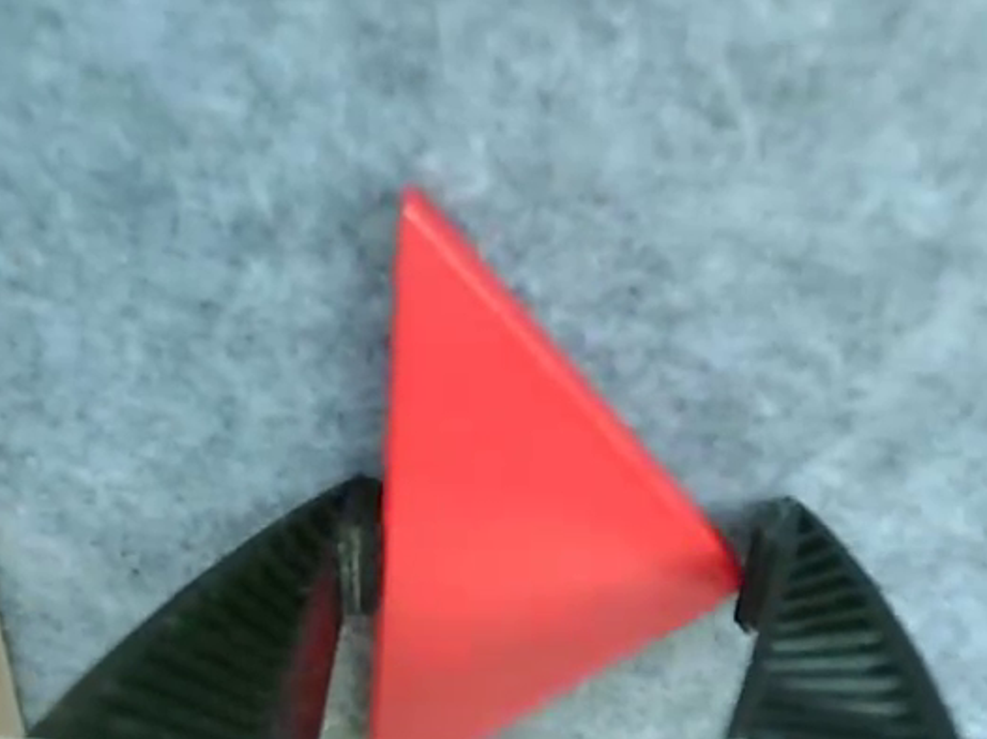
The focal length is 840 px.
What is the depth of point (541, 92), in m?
0.09
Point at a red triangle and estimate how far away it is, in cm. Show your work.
Position in the image: (546, 552)
Endpoints: (386, 492), (697, 510)
Apparent size = √((697 − 386)² + (510 − 492)²) = 312 px
True size ≈ 4.0 cm
Distance = focal length × true size ÷ apparent size = 840 × 4.0 ÷ 312 = 10.8 cm
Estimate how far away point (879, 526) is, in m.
0.12
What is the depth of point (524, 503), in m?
0.11
